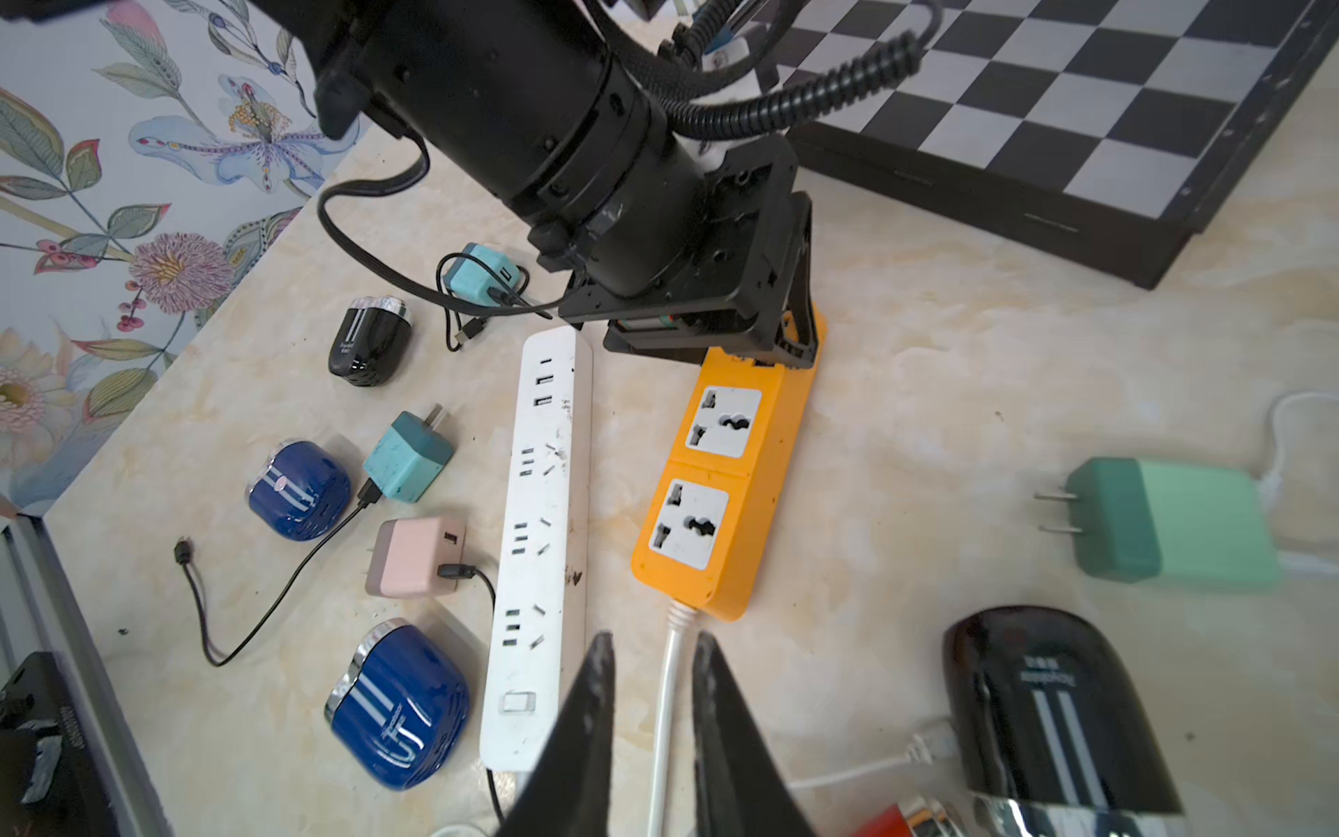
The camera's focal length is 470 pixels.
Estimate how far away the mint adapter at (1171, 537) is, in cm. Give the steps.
Real size: about 4.2 cm
Edges: (1168, 579), (1178, 462)
Size in the image = sqrt((1178 - 1168)^2 + (579 - 462)^2) = 117 px
Depth = focal length * real size / size in the image = 470 * 4.2 / 117 = 16.9 cm
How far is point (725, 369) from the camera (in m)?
0.235
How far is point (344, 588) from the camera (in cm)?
31.3
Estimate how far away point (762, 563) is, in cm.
23.5
